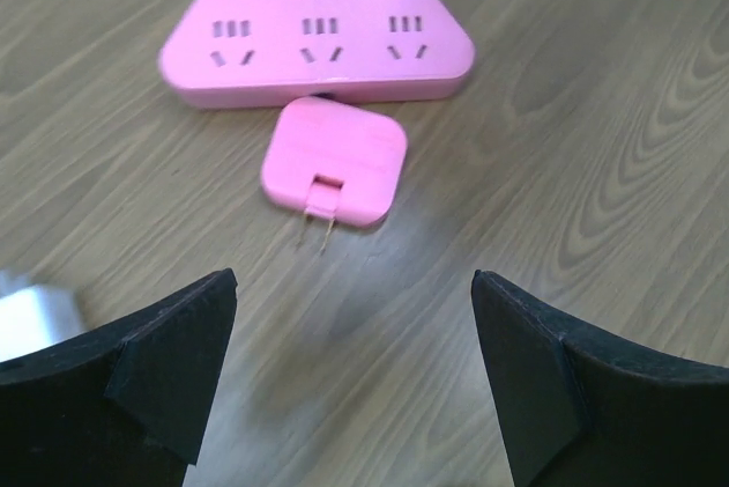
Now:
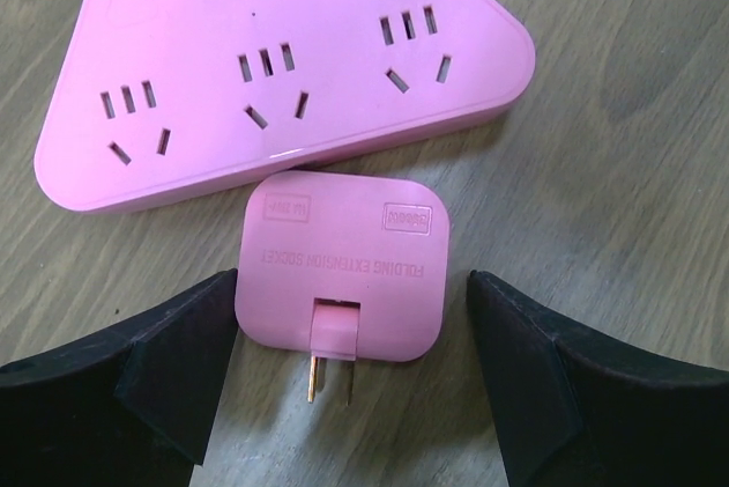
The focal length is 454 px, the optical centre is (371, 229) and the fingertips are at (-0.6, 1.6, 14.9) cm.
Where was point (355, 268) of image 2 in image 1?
[344, 160]
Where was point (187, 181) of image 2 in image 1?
[257, 83]
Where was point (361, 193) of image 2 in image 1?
[356, 118]
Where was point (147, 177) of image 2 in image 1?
[232, 76]
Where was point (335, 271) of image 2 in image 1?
[331, 160]
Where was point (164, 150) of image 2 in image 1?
[246, 63]
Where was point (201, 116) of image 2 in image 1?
[274, 47]
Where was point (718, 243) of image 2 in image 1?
[570, 195]
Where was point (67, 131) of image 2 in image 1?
[188, 39]
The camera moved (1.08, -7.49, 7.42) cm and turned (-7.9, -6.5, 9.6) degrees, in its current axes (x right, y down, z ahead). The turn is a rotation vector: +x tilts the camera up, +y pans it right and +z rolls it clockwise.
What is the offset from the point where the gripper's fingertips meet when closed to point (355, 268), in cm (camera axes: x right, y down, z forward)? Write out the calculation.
Same point in image 1: (344, 160)
Lens distortion: small
Corrected for the turn = (344, 160) rotated by (7.9, 6.5, -9.6) degrees = (379, 96)
Parallax in y = 96 − 268 = -172 px
Pixels from centre = 96 − 229 = -133 px
Depth = (focal length × move down − pixels from centre × move ahead) / parallax = (454 × (-7.49) − (-133) × 7.42) / (-172) = (-3400.46 − (-986.86)) / (-172) = -2413.6 / (-172) = 14.0 cm
Right of the camera = (x − centre x) × depth / focal length = (355 − 371) × 14.0 / 454 = -0.5 cm
Down from the camera = (y − centre y) × depth / focal length = (268 − 229) × 14.0 / 454 = 1.2 cm
Offset = (right, down, depth) − fingertips = (-0.5, 1.2, 14.0) − (-0.6, 1.6, 14.9) = (0.1, -0.4, -0.9) cm
Would the fingertips close on that exact spot? maybe
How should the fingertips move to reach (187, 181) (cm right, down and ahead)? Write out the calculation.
Same point in image 1: (257, 83)
Lens distortion: small
Corrected for the turn = (257, 83) rotated by (7.9, 6.5, -9.6) degrees = (277, 33)
Parallax in y = 33 − 181 = -148 px
Pixels from centre = 33 − 229 = -196 px
Depth = (focal length × move down − pixels from centre × move ahead) / parallax = (454 × (-7.49) − (-196) × 7.42) / (-148) = (-3400.46 − (-1454.32)) / (-148) = -1946.14 / (-148) = 13.1 cm
Right of the camera = (x − centre x) × depth / focal length = (187 − 371) × 13.1 / 454 = -5.3 cm
Down from the camera = (y − centre y) × depth / focal length = (181 − 229) × 13.1 / 454 = -1.4 cm
Offset = (right, down, depth) − fingertips = (-5.3, -1.4, 13.1) − (-0.6, 1.6, 14.9) = (-4.7, -3.0, -1.8) cm
Would the fingertips close on that exact spot? no
